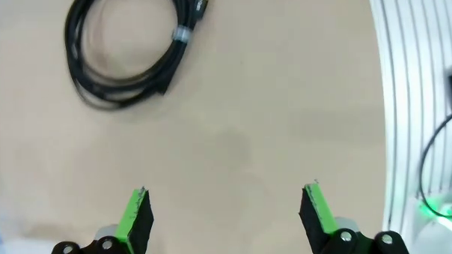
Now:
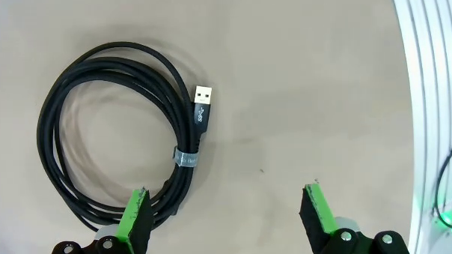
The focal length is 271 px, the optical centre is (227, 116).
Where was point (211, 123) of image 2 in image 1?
[206, 16]
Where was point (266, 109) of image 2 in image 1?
[250, 10]
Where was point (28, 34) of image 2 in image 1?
out of view
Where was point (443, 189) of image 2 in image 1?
[428, 174]
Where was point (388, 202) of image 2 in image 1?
[358, 120]
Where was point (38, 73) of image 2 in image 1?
out of view
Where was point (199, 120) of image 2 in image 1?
[197, 8]
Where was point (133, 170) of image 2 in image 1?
[136, 52]
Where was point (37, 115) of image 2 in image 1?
[69, 7]
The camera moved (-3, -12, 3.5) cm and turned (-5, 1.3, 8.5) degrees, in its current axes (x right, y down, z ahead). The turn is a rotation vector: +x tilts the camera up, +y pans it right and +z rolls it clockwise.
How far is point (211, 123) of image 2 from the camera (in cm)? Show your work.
In image 1: (206, 16)
Lens distortion: too large to triangulate
Depth by eye ≈ 20.9 cm
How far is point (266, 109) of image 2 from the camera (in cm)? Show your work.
In image 1: (250, 10)
Lens distortion: too large to triangulate
Depth by eye ≈ 20.6 cm
